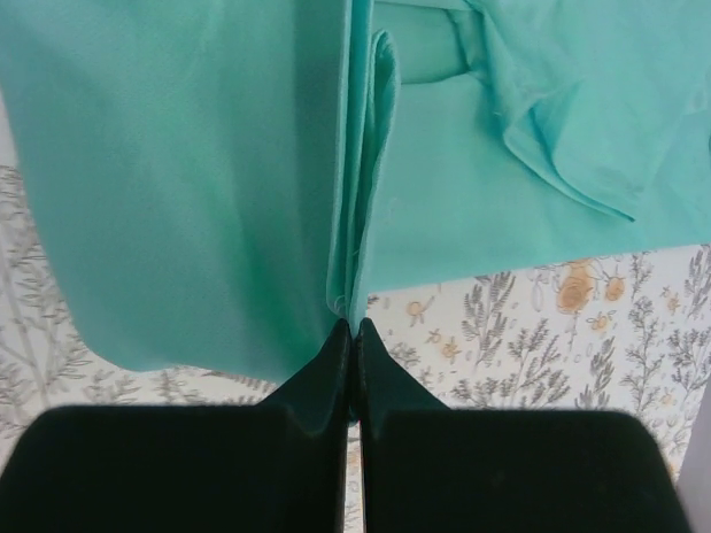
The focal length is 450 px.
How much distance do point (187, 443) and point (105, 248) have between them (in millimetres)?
188

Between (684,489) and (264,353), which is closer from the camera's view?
(264,353)

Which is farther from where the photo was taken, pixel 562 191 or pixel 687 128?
pixel 687 128

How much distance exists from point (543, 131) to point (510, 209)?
4.8 cm

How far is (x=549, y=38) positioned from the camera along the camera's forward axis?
24.5 cm

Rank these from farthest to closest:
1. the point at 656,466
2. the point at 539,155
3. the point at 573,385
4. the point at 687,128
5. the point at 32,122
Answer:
the point at 573,385
the point at 687,128
the point at 539,155
the point at 32,122
the point at 656,466

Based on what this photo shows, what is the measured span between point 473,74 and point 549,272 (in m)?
0.138

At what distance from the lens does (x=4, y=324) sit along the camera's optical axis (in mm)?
198

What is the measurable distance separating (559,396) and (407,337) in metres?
0.150

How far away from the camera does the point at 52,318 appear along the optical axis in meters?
0.204

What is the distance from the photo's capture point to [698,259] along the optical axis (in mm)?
345

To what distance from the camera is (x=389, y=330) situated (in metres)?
0.267

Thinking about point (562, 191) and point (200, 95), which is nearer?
point (200, 95)

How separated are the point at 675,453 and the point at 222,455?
52.4cm

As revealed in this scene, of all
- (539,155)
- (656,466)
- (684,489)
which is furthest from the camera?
(684,489)

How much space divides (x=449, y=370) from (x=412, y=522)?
275mm

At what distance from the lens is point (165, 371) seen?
0.754ft

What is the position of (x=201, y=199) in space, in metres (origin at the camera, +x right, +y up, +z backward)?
(-0.065, 0.029, -0.192)

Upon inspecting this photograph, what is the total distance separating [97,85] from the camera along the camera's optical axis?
170mm

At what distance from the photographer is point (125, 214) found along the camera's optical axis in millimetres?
188

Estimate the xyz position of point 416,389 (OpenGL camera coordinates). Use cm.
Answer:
(1.2, -2.5, -9.0)

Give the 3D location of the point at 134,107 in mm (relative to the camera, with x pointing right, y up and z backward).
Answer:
(-87, 62, -177)

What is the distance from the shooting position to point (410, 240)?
0.830 ft
